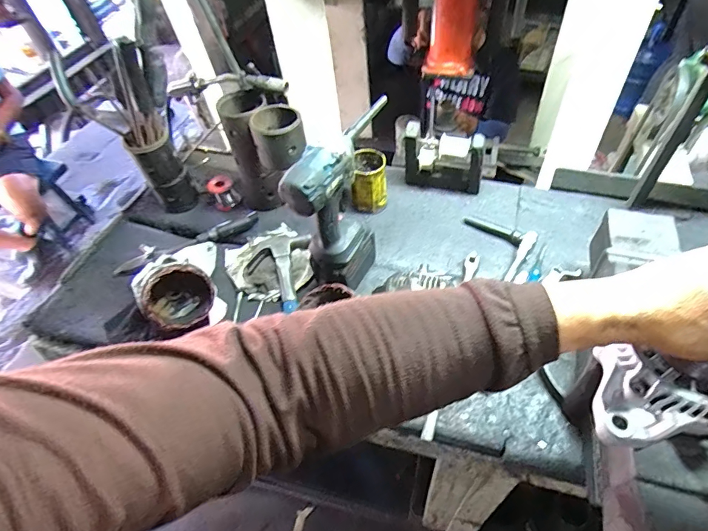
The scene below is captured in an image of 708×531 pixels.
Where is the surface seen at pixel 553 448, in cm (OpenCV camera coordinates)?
(28.1, 25.7, 55.4)

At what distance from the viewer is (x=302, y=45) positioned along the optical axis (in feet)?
2.953

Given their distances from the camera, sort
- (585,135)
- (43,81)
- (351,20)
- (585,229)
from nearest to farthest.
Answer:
(585,229)
(585,135)
(351,20)
(43,81)

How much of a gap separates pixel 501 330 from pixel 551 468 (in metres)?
0.418

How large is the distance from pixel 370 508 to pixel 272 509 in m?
0.280

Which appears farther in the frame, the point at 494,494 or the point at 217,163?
the point at 217,163

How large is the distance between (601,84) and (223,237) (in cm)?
82.8

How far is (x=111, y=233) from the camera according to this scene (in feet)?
2.835

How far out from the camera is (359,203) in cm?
87.6

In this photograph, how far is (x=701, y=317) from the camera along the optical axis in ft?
0.766

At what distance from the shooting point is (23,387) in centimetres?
21.8

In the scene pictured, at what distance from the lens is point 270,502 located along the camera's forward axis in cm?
122.0

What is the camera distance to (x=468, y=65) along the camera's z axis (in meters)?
0.960

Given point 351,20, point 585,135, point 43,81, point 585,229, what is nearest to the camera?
point 585,229

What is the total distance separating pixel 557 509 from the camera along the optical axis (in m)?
1.033

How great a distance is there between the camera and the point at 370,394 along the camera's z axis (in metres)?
0.278

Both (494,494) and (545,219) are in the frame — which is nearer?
(494,494)

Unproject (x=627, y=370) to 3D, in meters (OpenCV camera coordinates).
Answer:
(0.221, 0.085, 0.313)

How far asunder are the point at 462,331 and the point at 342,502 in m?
1.124

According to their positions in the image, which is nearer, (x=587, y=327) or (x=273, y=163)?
(x=587, y=327)

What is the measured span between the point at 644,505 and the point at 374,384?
0.802 ft

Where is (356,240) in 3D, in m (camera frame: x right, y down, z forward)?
(0.006, -0.041, 0.690)

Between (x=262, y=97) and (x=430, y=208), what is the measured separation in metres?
0.384
